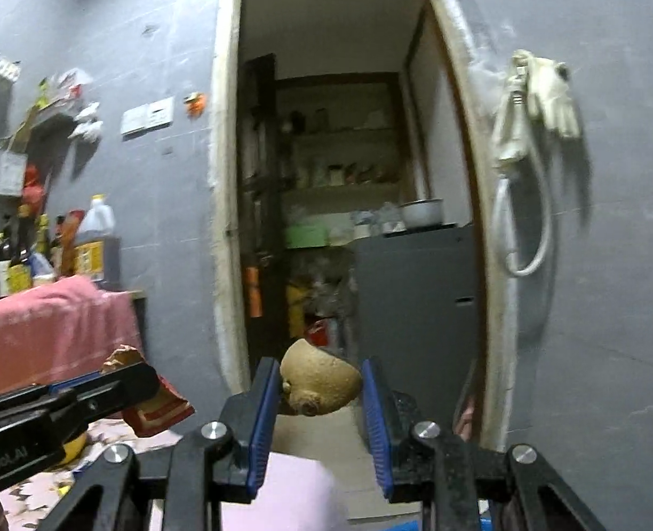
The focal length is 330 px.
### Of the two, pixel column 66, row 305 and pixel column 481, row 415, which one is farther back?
pixel column 481, row 415

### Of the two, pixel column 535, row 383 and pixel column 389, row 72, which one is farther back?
pixel column 389, row 72

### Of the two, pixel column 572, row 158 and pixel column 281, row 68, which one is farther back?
pixel column 281, row 68

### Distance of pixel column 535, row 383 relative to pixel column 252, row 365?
81.4 centimeters

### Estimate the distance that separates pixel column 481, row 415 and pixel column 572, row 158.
74.4 centimeters

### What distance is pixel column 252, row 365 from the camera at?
87.2 centimeters

